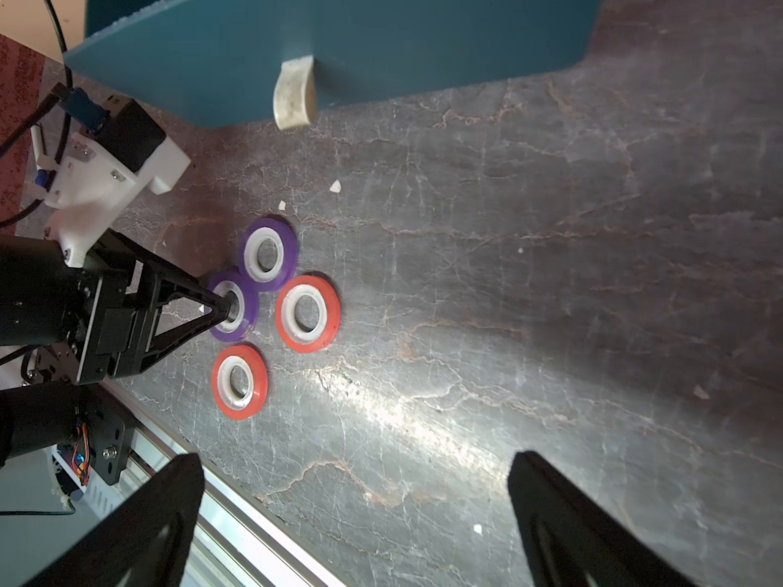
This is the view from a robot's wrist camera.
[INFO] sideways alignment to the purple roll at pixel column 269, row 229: 2.5 inches to the left
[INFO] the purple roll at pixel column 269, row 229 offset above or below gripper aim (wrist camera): 0.3 inches up
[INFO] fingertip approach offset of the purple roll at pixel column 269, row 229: 7.2 inches
